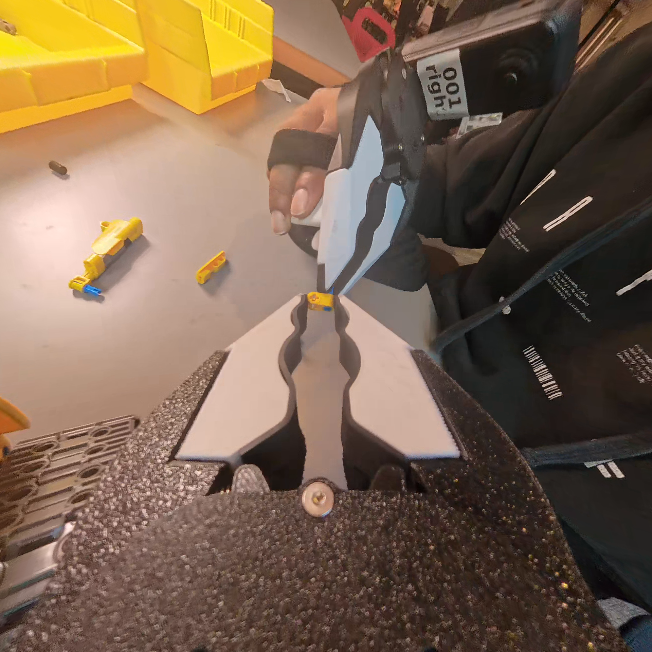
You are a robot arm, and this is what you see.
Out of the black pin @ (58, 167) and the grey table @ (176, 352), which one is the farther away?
the black pin
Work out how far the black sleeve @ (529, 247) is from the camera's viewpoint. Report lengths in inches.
9.7 inches
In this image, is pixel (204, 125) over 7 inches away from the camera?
yes
